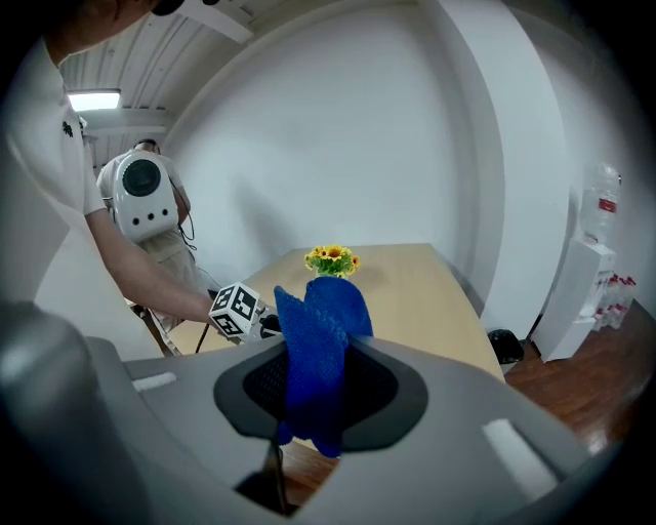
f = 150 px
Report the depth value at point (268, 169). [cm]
~101.9 centimeters

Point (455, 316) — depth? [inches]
~13.1 inches

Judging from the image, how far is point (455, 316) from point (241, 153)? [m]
~1.631 meters

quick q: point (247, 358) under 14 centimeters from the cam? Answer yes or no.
yes

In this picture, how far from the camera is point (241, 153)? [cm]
~103.2 centimeters

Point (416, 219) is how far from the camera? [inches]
~32.6 inches

